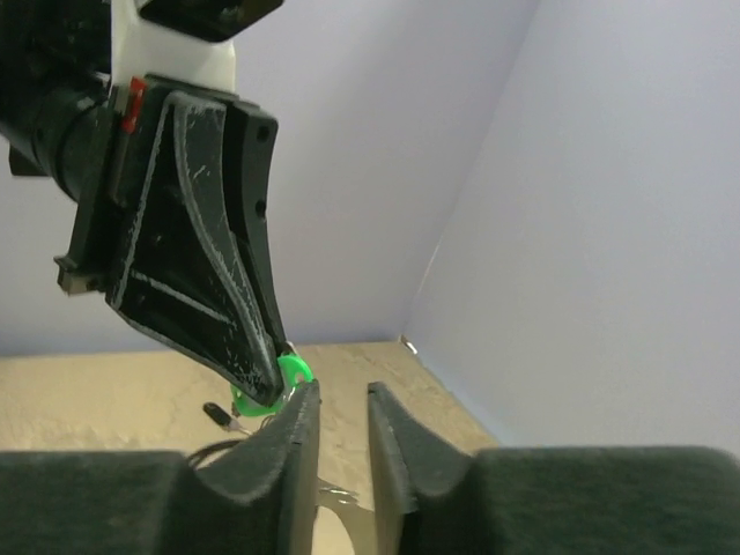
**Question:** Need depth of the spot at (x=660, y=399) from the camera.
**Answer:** 0.662 m

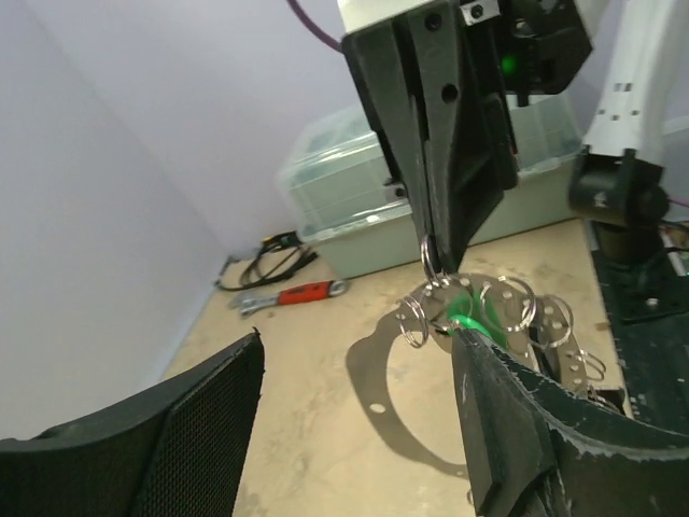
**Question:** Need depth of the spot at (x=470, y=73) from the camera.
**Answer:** 0.215 m

